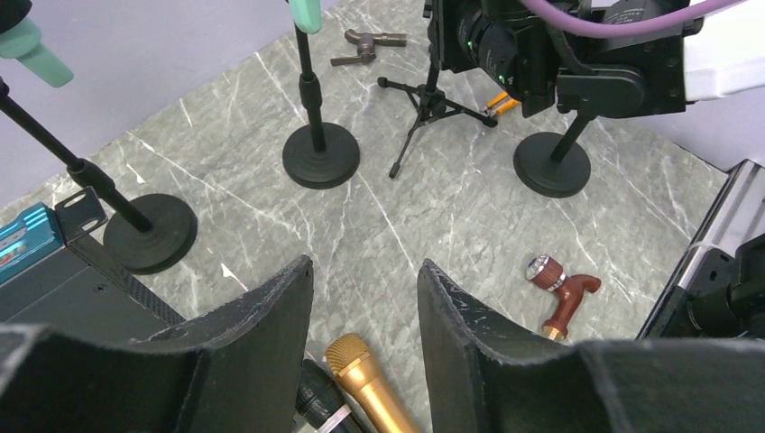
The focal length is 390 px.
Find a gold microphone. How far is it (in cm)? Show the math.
Location: (370, 389)
Endpoints: (354, 399), (387, 380)
Size in the image = sqrt((387 - 354)^2 + (399 - 380)^2) = 38 px
Physical size: about 3.8 cm
Distance from the camera = focal length * physical size / size in the image = 390 * 3.8 / 38 = 39.0 cm
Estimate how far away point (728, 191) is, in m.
0.566
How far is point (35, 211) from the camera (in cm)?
19.0
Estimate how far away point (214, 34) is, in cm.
58.9
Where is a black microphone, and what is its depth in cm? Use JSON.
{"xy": [320, 407], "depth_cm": 37.6}
